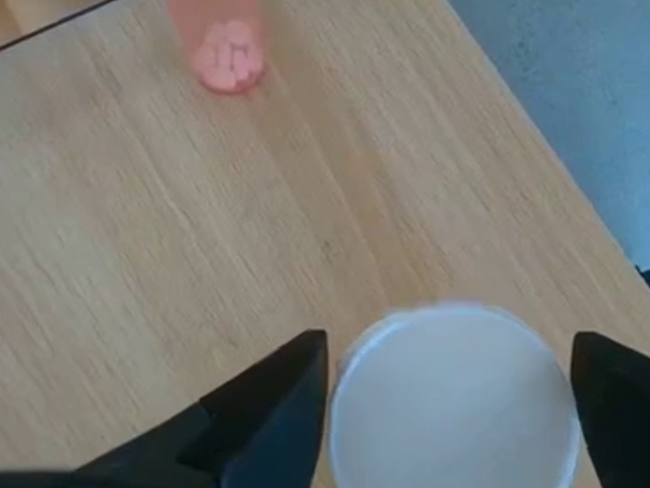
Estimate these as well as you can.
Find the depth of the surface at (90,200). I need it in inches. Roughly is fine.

7

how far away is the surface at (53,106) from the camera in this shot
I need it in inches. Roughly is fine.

7

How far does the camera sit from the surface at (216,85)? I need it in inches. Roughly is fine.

7

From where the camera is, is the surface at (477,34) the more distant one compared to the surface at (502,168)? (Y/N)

Y.

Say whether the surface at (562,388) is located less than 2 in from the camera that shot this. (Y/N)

N.

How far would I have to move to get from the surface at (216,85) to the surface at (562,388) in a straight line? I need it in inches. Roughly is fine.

5

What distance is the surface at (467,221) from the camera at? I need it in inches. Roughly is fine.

7

